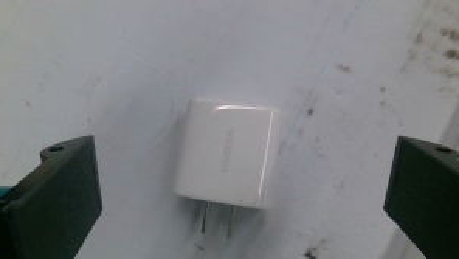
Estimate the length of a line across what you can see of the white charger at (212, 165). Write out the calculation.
Actual size ~ 4.3 cm
Edge pixels: (179, 161), (271, 174)
Size in pixels = sqrt((271 - 179)**2 + (174 - 161)**2) = 93 px
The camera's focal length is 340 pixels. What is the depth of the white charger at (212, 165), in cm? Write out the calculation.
Distance from the camera = focal length * actual size / size in pixels = 340 * 4.3 / 93 = 15.7 cm
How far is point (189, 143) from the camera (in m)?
0.160
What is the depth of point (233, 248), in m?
0.175
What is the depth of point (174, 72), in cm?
19.4
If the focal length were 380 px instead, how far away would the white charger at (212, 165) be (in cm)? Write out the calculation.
Distance from the camera = focal length * actual size / size in pixels = 380 * 4.3 / 93 = 17.6 cm
